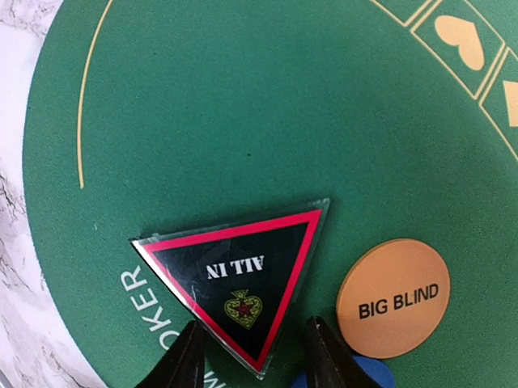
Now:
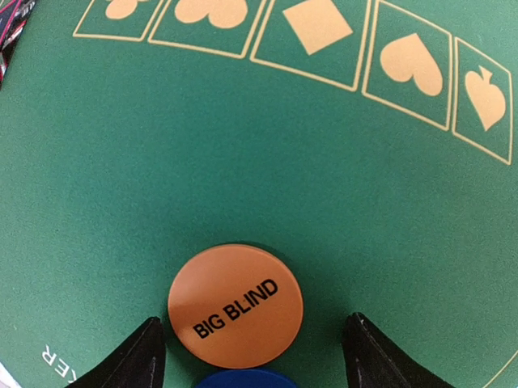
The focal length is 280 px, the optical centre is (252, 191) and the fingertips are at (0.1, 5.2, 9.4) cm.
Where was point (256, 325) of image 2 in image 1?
[408, 320]
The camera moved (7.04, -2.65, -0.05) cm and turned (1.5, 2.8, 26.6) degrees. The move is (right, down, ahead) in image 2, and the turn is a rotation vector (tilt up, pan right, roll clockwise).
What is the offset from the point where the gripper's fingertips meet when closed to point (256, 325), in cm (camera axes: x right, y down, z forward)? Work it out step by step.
In image 1: (408, 320)
Lens distortion: too large to triangulate
Depth by eye ≈ 9.1 cm
Right of the camera ≈ 0.2 cm
Down from the camera ≈ 4.7 cm
Offset = (right, down, depth) − fingertips = (0.2, 4.7, 9.1) − (0.1, 5.2, 9.4) = (0.1, -0.5, -0.3) cm
Is that point where the fingertips would close? yes
